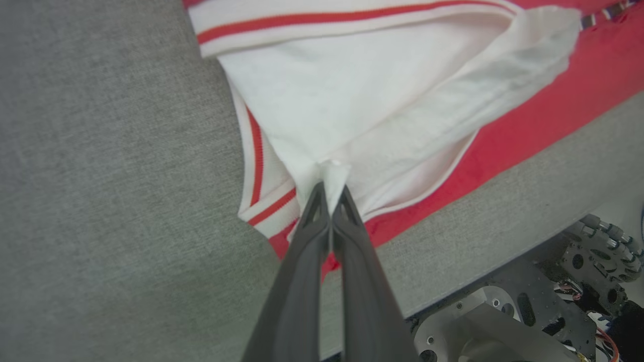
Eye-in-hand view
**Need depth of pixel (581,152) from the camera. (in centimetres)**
Depth: 15.2 cm.

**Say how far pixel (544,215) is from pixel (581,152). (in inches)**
approx 1.9 in

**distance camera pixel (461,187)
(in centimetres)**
Estimated at 13.4 cm.

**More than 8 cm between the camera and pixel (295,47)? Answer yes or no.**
yes

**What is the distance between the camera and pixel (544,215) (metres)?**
0.153 m from the camera.

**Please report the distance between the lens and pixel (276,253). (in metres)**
It's about 0.121 m away.

